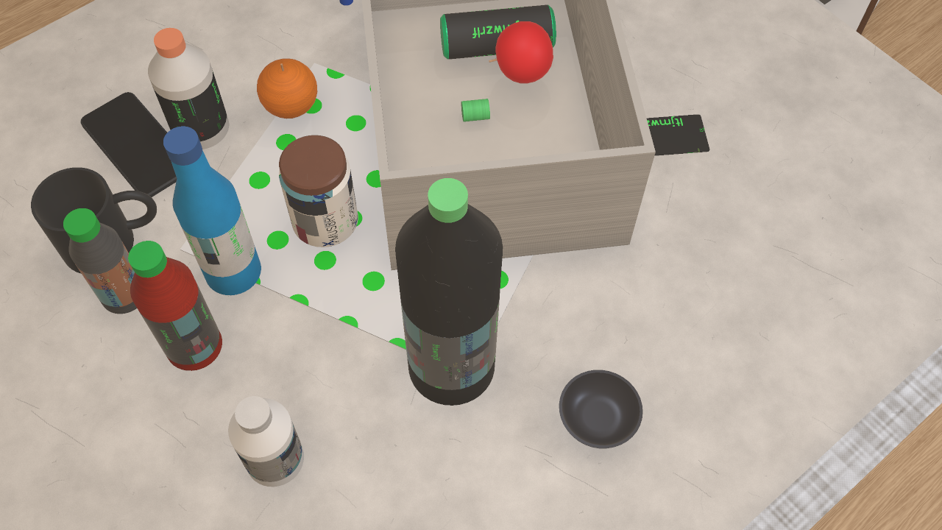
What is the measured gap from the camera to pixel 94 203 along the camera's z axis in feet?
3.576

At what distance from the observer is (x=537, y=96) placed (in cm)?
119.5

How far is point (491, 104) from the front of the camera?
1188 mm

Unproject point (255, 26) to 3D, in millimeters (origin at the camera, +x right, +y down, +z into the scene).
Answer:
(-267, -296, 1252)

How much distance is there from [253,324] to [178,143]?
24.2cm

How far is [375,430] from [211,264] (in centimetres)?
23.3

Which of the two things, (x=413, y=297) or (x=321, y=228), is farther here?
(x=321, y=228)

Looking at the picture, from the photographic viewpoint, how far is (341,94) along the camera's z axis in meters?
1.198

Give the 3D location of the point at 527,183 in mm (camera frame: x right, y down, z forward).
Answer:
(54, -78, 969)

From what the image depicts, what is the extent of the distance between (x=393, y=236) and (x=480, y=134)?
21.0 cm

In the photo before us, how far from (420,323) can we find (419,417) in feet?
0.557

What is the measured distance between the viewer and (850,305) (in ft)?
3.492

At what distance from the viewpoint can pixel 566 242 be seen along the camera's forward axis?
1076mm

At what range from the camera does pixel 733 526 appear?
947mm

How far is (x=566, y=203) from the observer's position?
1009 millimetres

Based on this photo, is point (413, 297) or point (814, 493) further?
point (413, 297)

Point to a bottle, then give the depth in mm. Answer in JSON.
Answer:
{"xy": [187, 87], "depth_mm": 1069}

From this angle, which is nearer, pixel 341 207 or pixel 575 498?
pixel 575 498
